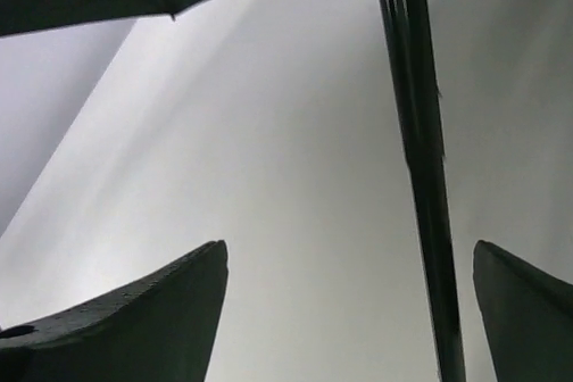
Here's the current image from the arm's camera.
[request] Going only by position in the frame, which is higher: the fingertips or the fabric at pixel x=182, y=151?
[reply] In the frame, the fabric at pixel x=182, y=151 appears higher than the fingertips.
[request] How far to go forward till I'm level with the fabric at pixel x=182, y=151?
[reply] Approximately 29.7 cm.
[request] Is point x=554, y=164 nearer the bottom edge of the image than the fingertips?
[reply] No.
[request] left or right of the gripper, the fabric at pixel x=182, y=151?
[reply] From what I can see, left.
